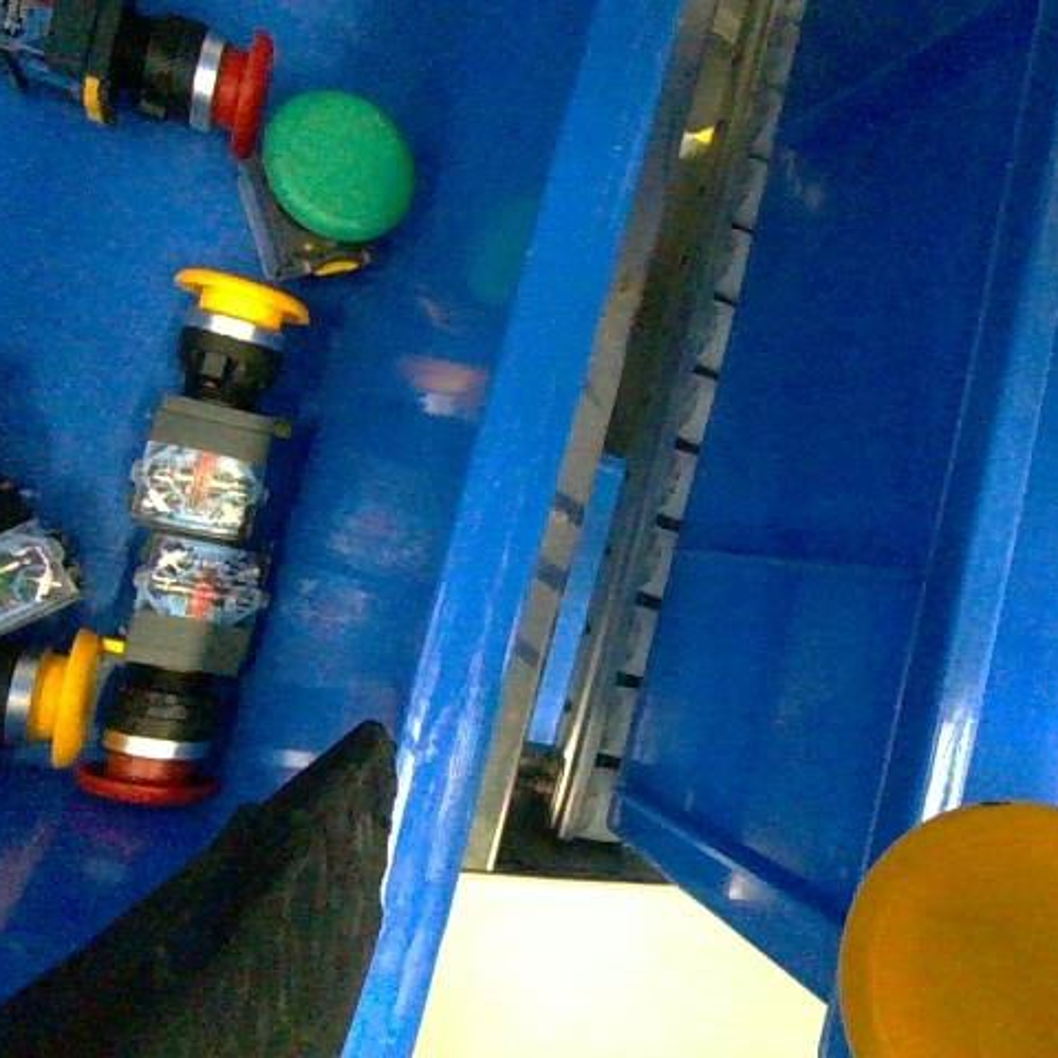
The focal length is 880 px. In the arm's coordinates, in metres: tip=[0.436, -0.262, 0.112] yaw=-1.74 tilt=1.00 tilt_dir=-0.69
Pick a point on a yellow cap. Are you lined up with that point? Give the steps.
Yellow cap: pixel (1017, 931)
Spot straight below the gripper: (478, 749)
Gap right in the picture ≈ 0.009 m
Gap up in the picture ≈ -0.020 m
Picture right, in the arm's axes = (cos(yaw), sin(yaw)) = (cos(-1.74), sin(-1.74)) = (-0.168, -0.986)
Picture up, in the arm's axes = (-sin(yaw), cos(yaw)) = (0.986, -0.168)
Move = gap right * picture right + gap up * picture up = 0.009 * (-0.168, -0.986) + (-0.020) * (0.986, -0.168) = (-0.021, -0.006) m
New position = tip + move = (0.436, -0.262) + (-0.021, -0.006) = (0.415, -0.268) m
Length of the move = sqrt((-0.021)^2 + (-0.006)^2) = 0.022 m
Lined up (within 0.02 m)? 0.022 >= 0.02, so no
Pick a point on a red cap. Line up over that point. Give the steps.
Red cap: pixel (243, 87)
Spot straight below the gripper: (478, 749)
Gap right in the picture ≈ -0.041 m
Gap up in the picture ≈ 0.178 m
Picture right, in the arm's axes = (cos(yaw), sin(yaw)) = (cos(-1.74), sin(-1.74)) = (-0.168, -0.986)
Picture up, in the arm's axes = (-sin(yaw), cos(yaw)) = (0.986, -0.168)
Move = gap right * picture right + gap up * picture up = -0.041 * (-0.168, -0.986) + 0.178 * (0.986, -0.168) = (0.182, 0.011) m
New position = tip + move = (0.436, -0.262) + (0.182, 0.011) = (0.618, -0.251) m
Length of the move = sqrt(0.182^2 + 0.011^2) = 0.182 m
Already lined up (within 0.02 m)? 0.182 >= 0.02, so no
